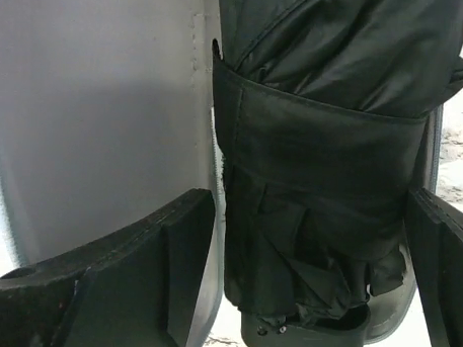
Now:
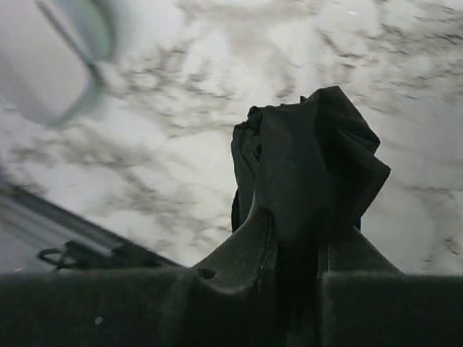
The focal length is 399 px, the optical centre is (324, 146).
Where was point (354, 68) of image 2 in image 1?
hidden
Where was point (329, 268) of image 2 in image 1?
on the gripper
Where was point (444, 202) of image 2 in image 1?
hidden
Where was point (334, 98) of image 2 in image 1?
moved
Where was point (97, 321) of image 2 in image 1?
on the gripper
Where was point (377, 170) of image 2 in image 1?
moved
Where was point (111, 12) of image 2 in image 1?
out of view
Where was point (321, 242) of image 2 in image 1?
on the gripper
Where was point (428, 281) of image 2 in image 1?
on the gripper
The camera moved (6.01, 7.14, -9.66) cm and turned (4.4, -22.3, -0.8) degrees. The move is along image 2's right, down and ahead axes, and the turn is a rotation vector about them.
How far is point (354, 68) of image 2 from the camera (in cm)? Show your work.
In image 1: hidden, so can't triangulate
Depth by eye ≈ 25.1 cm
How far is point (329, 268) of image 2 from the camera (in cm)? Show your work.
In image 1: it moves with the camera, so can't triangulate
Depth by eye ≈ 7.6 cm
